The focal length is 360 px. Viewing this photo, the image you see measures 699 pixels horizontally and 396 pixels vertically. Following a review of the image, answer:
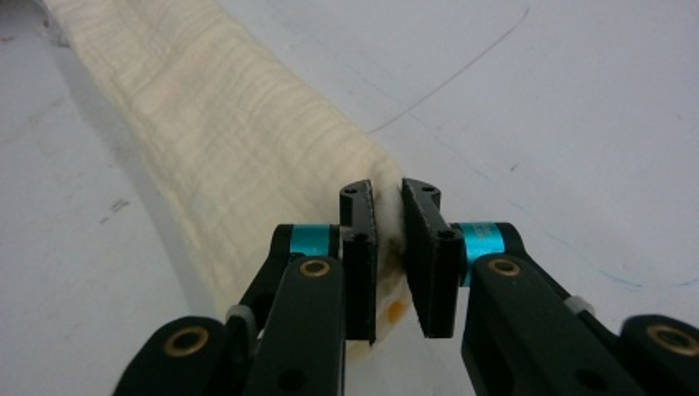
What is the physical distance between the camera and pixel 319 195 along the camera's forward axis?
0.440 feet

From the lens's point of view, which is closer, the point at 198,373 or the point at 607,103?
the point at 198,373

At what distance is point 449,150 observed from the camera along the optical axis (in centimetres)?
16.2

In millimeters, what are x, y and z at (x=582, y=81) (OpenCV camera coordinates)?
(111, -55, 168)

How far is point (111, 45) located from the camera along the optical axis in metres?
0.212

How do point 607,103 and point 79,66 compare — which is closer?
point 607,103

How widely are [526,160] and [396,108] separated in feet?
0.211

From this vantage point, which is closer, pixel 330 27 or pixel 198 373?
pixel 198 373

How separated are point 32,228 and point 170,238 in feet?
0.253

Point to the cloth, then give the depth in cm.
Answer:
(223, 124), 17.0 cm

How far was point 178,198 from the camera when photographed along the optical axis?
0.165 m

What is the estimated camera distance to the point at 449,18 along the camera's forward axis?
19.8 cm

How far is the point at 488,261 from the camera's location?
0.070m

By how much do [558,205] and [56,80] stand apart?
0.290 meters

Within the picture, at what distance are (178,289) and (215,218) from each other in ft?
0.111

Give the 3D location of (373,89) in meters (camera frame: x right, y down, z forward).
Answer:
(0.013, -0.055, 0.183)

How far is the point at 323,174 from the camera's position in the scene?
0.444 ft

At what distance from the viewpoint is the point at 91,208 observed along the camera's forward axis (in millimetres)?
176
